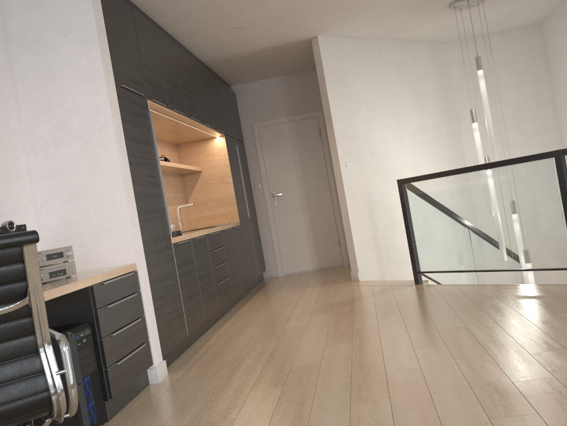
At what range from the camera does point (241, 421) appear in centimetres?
274

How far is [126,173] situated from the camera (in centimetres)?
375

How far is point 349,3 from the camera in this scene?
5535mm

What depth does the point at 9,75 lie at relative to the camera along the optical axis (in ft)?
12.2

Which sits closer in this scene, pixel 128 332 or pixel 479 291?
pixel 128 332

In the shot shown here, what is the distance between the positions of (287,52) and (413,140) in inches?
72.8

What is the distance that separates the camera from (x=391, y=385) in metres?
2.88

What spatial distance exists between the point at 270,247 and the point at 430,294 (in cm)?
351

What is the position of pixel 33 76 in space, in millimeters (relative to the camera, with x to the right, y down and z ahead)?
(-1566, -857, 3723)

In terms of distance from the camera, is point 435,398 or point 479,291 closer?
point 435,398

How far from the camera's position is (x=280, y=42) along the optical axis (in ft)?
21.2

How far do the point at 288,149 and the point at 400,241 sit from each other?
2125mm

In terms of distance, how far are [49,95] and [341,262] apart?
5.13 metres

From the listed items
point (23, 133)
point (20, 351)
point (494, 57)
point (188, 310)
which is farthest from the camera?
point (494, 57)

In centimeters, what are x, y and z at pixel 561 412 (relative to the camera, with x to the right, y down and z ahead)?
(104, 75, 224)

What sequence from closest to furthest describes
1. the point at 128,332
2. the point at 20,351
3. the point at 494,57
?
1. the point at 20,351
2. the point at 128,332
3. the point at 494,57

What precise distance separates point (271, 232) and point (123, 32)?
443 cm

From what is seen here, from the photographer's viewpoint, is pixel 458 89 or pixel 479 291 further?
pixel 458 89

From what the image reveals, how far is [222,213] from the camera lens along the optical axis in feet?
23.1

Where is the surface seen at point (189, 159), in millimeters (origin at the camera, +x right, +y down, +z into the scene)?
(-1116, -630, 7057)

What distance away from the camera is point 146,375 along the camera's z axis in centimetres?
367

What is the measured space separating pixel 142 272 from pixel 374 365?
60.3 inches

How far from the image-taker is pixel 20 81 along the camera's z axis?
3.74 m
